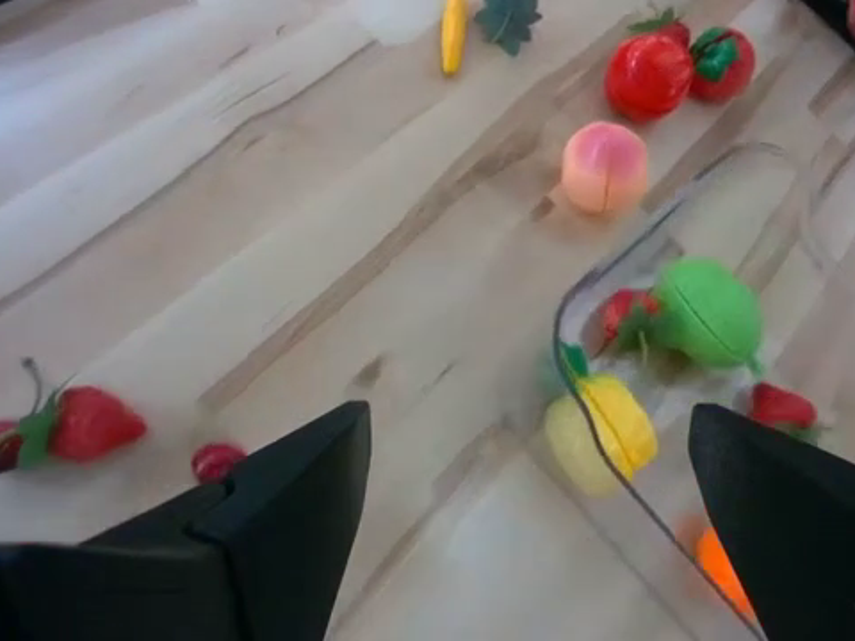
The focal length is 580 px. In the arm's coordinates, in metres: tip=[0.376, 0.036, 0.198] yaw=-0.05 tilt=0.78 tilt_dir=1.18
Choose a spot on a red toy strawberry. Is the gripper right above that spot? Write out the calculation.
Red toy strawberry: at (722, 52)
Going straight down, the gripper lands at: (382, 504)
Gap right in the image ≈ 0.200 m
Gap up in the image ≈ 0.288 m
Image right, in the arm's axes = (cos(yaw), sin(yaw)) = (cos(-0.05), sin(-0.05)) = (0.999, -0.050)
Image up, in the arm's axes = (-sin(yaw), cos(yaw)) = (0.050, 0.999)
Move = gap right · image right + gap up · image up = 0.200 · (0.999, -0.050) + 0.288 · (0.050, 0.999) = (0.214, 0.278) m
Goal = tip + move = (0.376, 0.036) + (0.214, 0.278) = (0.590, 0.314) m
Length of the move = √(0.214² + 0.278²) = 0.351 m
Lined up (within 0.02 m)? 0.351 ≥ 0.02, so no
